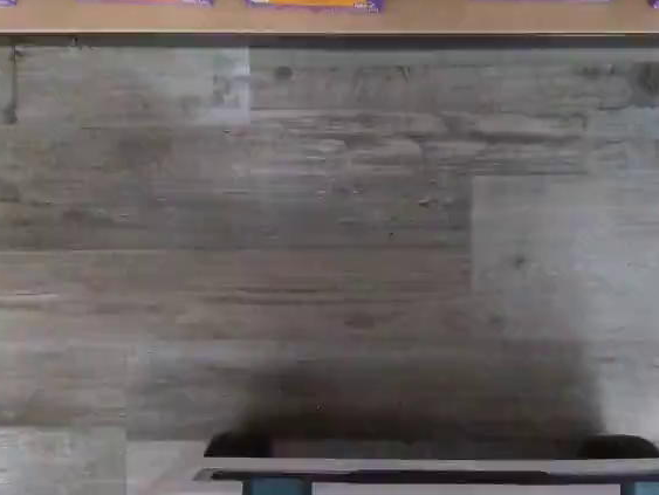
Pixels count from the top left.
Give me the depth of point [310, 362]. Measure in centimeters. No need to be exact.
Approximately 79 centimeters.
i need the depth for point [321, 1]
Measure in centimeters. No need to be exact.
Maybe 69 centimeters.
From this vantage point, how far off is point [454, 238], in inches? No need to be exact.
Estimated at 31 inches.
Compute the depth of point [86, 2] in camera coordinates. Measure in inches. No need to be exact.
I'd say 29 inches.
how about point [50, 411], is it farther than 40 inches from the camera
nope
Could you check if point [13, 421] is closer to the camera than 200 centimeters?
yep
